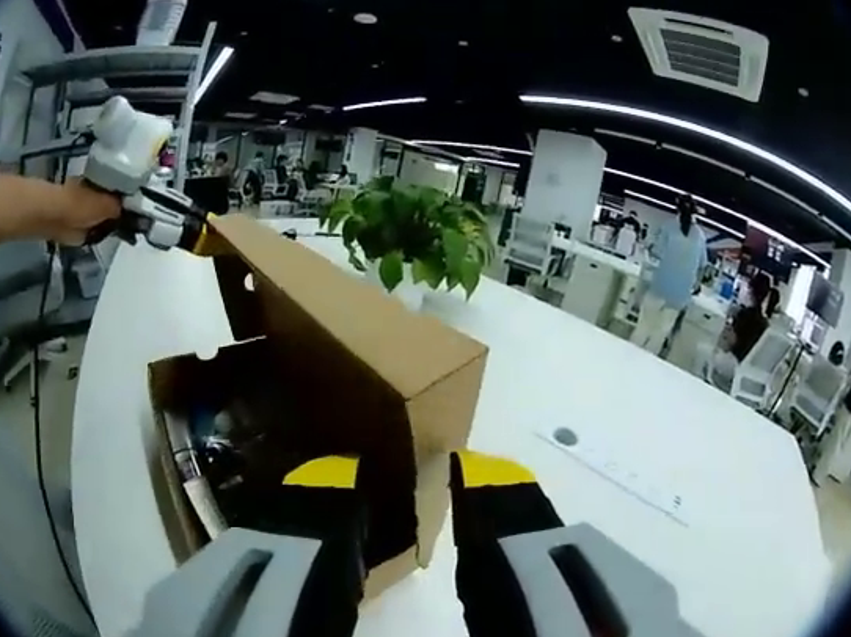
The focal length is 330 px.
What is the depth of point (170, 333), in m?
0.49
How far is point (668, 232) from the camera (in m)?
1.90
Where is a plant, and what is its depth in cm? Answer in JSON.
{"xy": [415, 226], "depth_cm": 60.7}
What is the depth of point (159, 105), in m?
2.27
